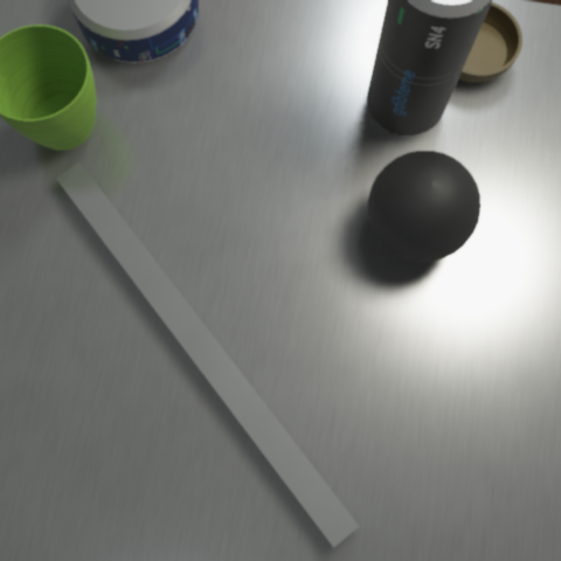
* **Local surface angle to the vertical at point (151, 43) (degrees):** 0°
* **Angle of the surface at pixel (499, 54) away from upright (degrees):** 89°
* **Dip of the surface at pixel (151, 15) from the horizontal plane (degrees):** 0°
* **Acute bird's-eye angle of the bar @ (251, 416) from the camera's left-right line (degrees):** 52°
